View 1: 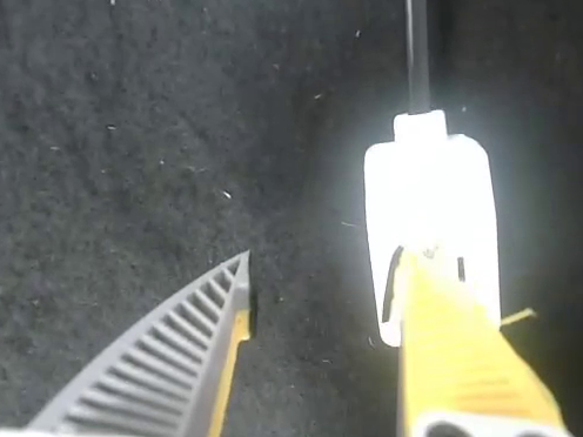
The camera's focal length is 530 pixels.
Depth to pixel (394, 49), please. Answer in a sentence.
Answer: From the look of it, pixel (394, 49) is 126 mm from the camera.
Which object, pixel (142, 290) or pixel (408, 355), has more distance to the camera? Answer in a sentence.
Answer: Looking at pixel (142, 290) and pixel (408, 355), the one further back is pixel (142, 290).
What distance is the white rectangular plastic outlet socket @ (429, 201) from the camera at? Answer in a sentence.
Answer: The depth at the white rectangular plastic outlet socket @ (429, 201) is 128 mm.
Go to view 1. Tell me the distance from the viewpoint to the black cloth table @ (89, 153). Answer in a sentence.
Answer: Along the camera's viewing axis, the black cloth table @ (89, 153) is 138 mm out.
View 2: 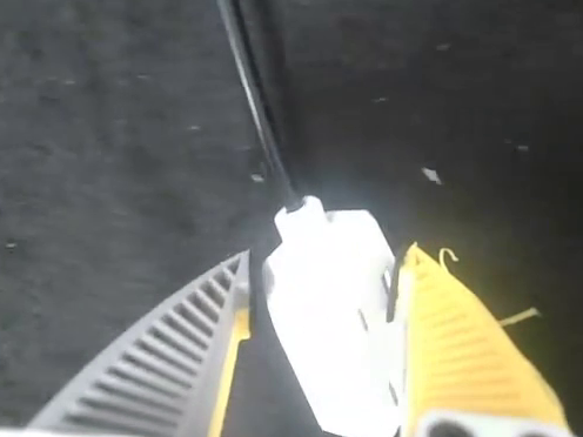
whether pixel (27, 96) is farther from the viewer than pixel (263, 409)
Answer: no
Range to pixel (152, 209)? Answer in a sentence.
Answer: The depth at pixel (152, 209) is 132 mm.
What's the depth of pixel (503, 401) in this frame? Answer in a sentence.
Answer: The camera's distance to pixel (503, 401) comes out to 83 mm.
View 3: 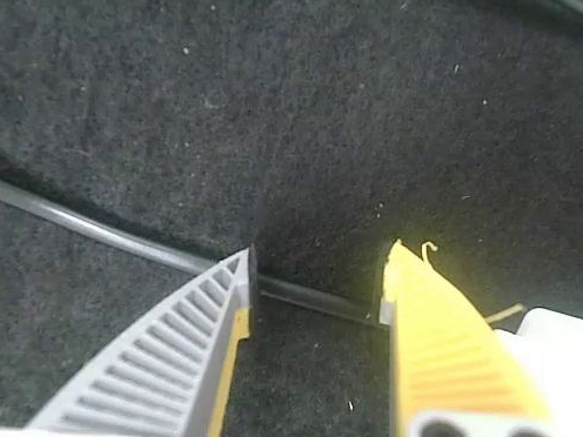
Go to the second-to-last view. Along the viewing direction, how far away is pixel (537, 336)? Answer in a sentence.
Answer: Pixel (537, 336) lies at roughly 149 mm from the camera.
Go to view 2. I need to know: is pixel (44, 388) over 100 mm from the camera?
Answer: yes
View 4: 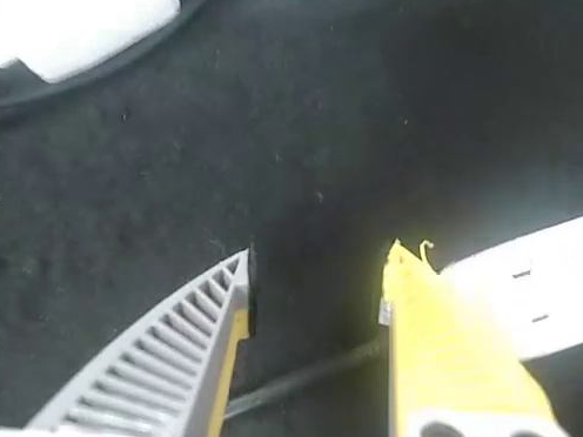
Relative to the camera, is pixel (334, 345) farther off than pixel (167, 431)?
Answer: yes
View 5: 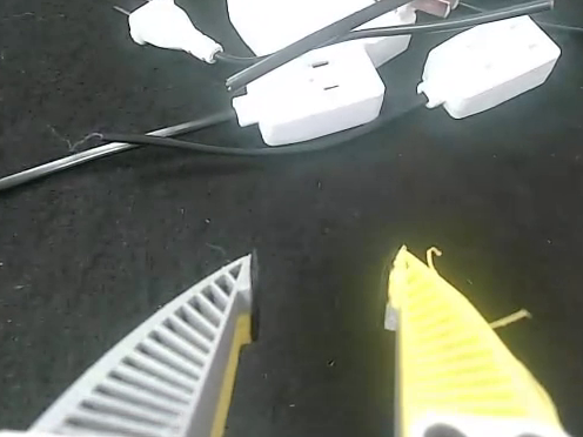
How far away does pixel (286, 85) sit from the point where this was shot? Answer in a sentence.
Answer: The camera is separated from pixel (286, 85) by 198 mm.
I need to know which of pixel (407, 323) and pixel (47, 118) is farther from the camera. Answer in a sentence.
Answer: Seen from the camera, of pixel (407, 323) and pixel (47, 118) the further one is pixel (47, 118).
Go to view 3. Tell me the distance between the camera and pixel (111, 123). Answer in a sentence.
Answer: Measured from the camera, pixel (111, 123) is 120 mm away.
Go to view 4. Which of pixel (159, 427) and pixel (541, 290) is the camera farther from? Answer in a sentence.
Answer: Between pixel (159, 427) and pixel (541, 290), the greater distance from the camera belongs to pixel (541, 290).
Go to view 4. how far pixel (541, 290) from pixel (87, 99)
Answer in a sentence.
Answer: Measured point to point, pixel (541, 290) and pixel (87, 99) are 148 mm apart.
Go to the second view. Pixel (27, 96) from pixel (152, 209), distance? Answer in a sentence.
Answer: Between pixel (27, 96) and pixel (152, 209), the distance is 37 mm.
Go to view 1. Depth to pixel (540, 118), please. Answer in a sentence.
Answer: The camera sees pixel (540, 118) at a depth of 130 mm.
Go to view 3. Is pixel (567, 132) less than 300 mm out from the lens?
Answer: yes
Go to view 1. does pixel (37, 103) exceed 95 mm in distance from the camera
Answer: yes
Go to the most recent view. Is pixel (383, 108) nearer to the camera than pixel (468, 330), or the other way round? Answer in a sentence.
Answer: Checking pixel (468, 330) against pixel (383, 108), the one with less depth is pixel (468, 330).
